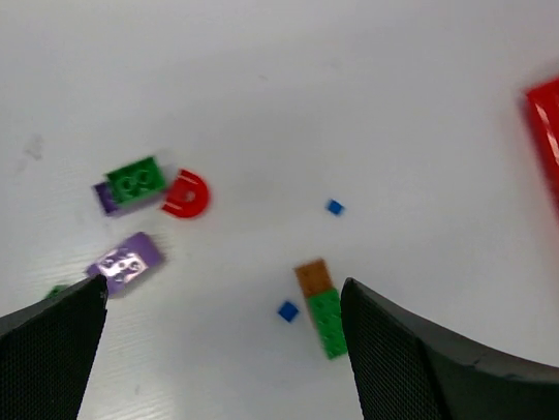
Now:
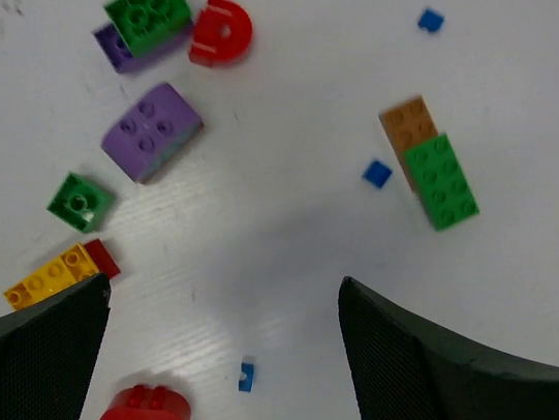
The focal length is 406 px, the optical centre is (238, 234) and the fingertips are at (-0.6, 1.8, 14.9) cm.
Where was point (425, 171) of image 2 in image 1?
[322, 314]
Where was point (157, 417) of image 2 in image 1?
out of view
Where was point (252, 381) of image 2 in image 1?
out of view
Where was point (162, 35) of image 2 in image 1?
[143, 196]
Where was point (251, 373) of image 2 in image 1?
out of view
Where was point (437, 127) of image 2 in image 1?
[333, 284]
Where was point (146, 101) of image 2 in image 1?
[123, 244]
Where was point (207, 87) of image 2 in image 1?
[171, 231]
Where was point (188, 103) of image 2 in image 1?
[155, 248]
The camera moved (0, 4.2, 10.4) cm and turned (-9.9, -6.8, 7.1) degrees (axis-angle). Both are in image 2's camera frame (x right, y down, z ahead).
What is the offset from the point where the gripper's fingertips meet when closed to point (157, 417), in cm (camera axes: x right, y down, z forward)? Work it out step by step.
In image 1: out of view, so can't triangulate
Depth by eye: about 28.1 cm
Right of the camera = (x - centre x) * depth / focal length = (157 - 238) * 28.1 / 406 = -5.6 cm
Down from the camera = (y - centre y) * depth / focal length = (417 - 234) * 28.1 / 406 = 12.7 cm
Offset = (right, down, depth) - fingertips = (-5.6, 12.7, 28.1) - (-0.6, 1.8, 14.9) = (-5.0, 10.9, 13.2) cm
Is that point where the fingertips would close? no
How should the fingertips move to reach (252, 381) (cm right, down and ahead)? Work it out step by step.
In image 1: out of view, so can't triangulate
Depth by eye: about 30.5 cm
Right of the camera = (x - centre x) * depth / focal length = (252 - 238) * 30.5 / 406 = 1.1 cm
Down from the camera = (y - centre y) * depth / focal length = (381 - 234) * 30.5 / 406 = 11.0 cm
Offset = (right, down, depth) - fingertips = (1.1, 11.0, 30.5) - (-0.6, 1.8, 14.9) = (1.7, 9.2, 15.6) cm
Is that point where the fingertips would close? no
